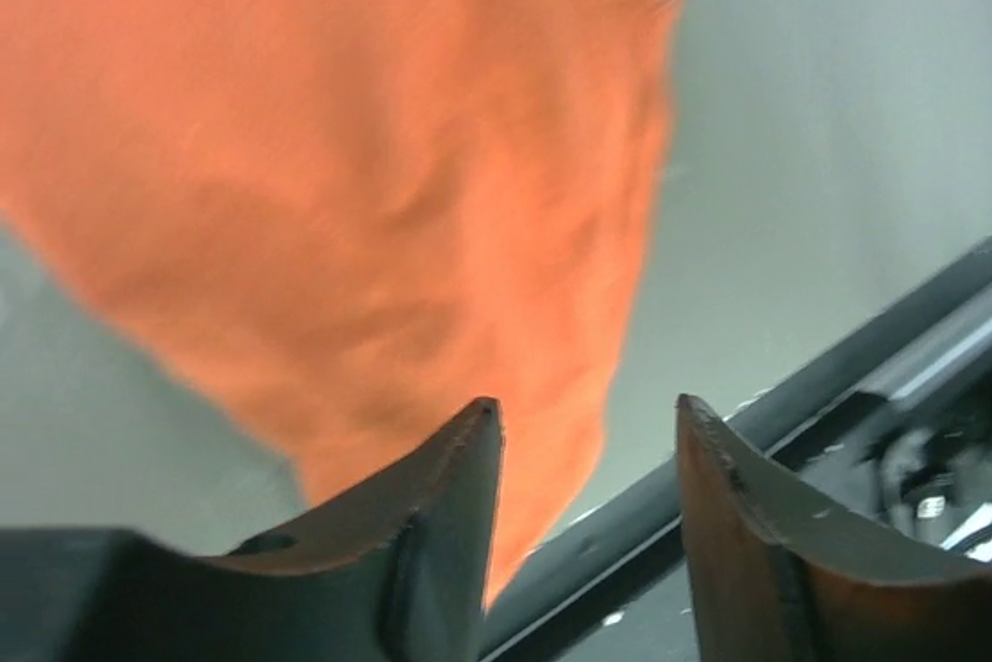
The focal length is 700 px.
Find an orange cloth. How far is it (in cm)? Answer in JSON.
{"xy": [331, 144], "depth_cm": 16.9}
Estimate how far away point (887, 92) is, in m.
0.261
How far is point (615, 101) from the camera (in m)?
0.199
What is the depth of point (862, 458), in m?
0.291
